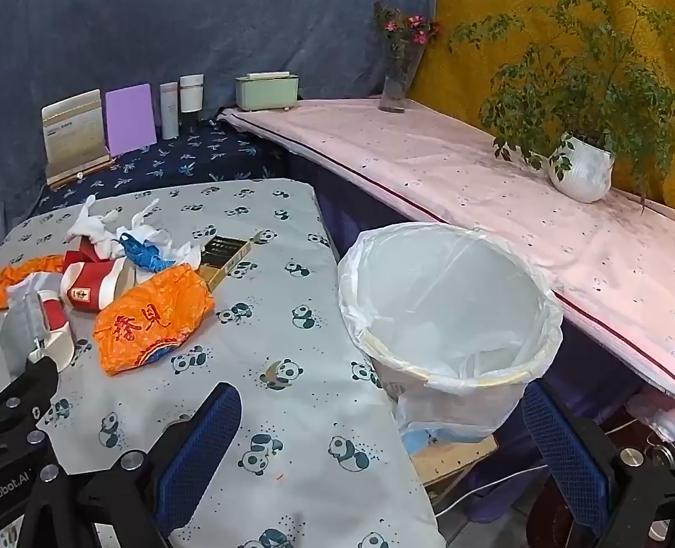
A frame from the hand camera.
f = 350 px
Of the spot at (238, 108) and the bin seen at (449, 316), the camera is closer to the bin seen at (449, 316).
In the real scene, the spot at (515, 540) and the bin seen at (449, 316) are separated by 76.3 cm, point to point.
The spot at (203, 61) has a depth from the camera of 93.1 cm.
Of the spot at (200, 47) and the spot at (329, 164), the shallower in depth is the spot at (329, 164).
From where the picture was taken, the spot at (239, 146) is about 91.5 cm away.
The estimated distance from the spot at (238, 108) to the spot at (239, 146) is 23.8 cm.
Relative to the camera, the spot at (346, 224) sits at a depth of 91.1 cm.
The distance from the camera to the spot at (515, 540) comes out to 66.3 cm.
